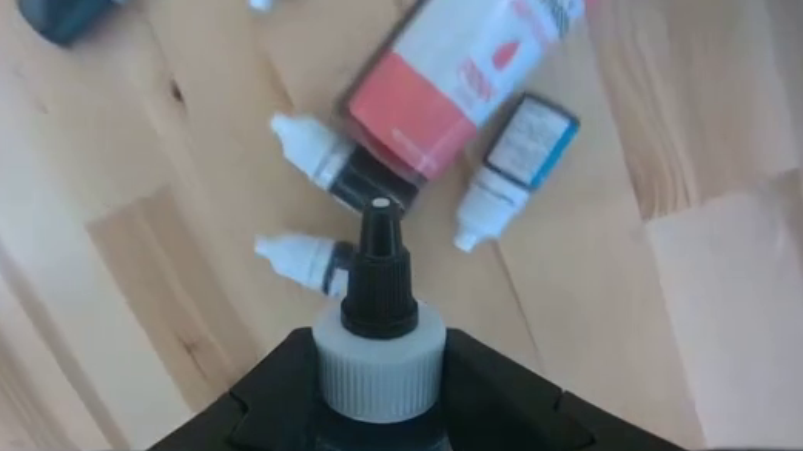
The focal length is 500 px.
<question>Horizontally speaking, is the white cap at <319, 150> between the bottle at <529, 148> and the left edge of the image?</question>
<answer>yes</answer>
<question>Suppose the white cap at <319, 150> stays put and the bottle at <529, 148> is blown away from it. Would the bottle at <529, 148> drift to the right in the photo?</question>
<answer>yes</answer>
